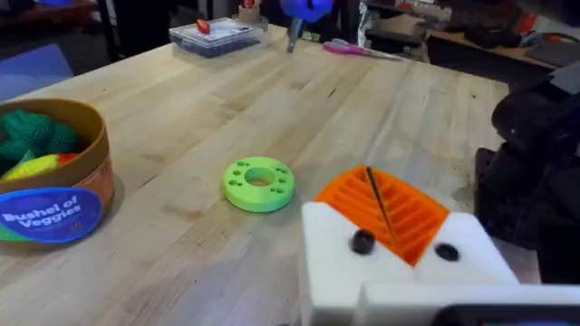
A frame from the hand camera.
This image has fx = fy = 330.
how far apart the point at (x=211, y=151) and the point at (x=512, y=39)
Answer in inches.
77.0 in
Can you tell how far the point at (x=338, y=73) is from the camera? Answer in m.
0.762 m
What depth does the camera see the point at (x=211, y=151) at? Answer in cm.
47.4 cm
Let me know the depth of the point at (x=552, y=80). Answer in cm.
36.7 cm
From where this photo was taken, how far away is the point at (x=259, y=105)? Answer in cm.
59.9 cm
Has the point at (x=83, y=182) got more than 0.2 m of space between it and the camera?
Yes
